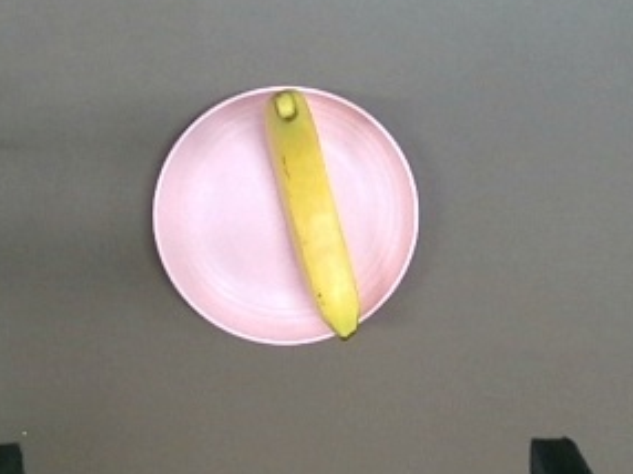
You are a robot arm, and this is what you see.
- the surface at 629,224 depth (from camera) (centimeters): 67.2
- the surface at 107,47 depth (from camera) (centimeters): 62.9
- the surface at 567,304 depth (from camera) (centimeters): 68.8
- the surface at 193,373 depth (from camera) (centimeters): 69.6
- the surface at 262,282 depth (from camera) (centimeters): 66.9
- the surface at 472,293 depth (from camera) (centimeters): 68.4
